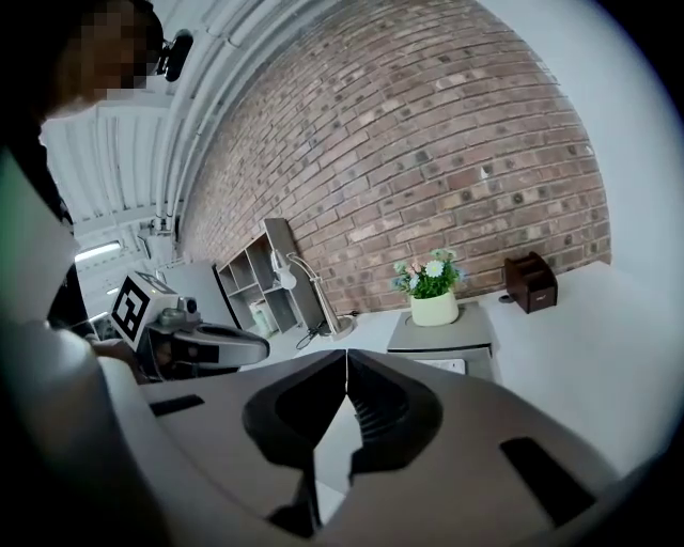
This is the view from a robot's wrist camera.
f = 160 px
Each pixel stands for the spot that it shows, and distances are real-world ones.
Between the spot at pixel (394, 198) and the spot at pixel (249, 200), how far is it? 0.92 metres
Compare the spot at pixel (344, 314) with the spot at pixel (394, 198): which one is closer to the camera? the spot at pixel (394, 198)
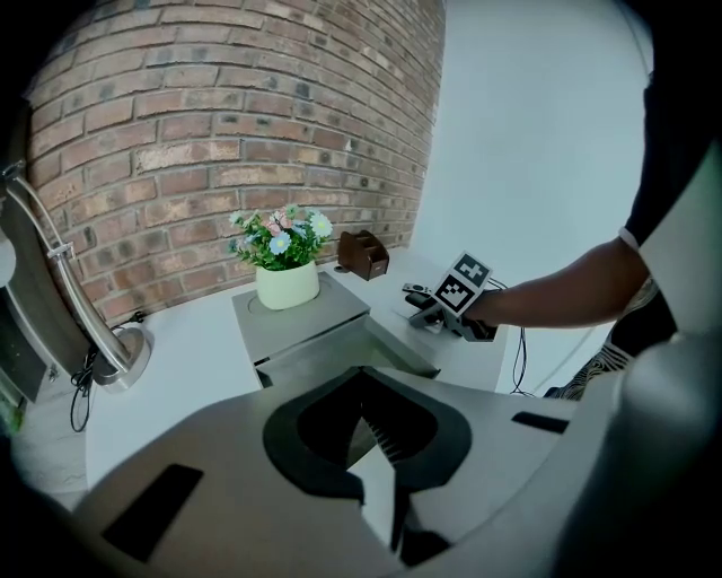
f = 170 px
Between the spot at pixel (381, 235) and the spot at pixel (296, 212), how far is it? 0.50 metres
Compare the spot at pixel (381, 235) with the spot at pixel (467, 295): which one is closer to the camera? the spot at pixel (467, 295)
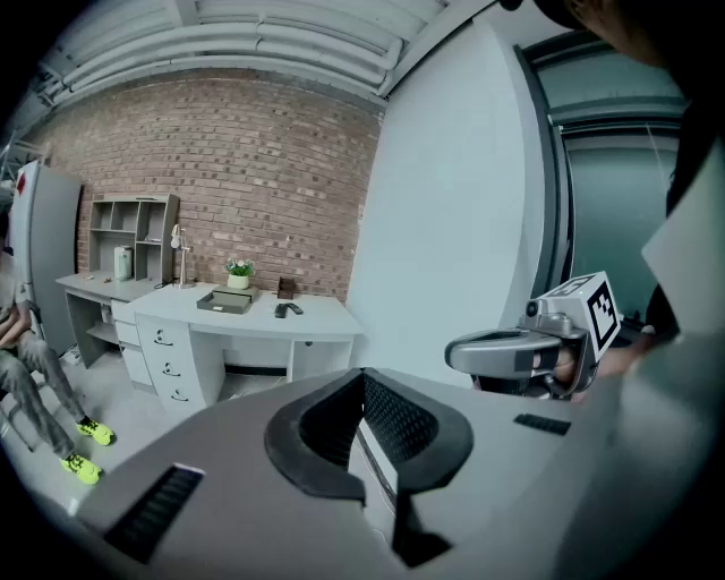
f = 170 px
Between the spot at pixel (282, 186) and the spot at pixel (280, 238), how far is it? 0.38 metres
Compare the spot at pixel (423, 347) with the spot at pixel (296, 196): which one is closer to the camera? the spot at pixel (423, 347)
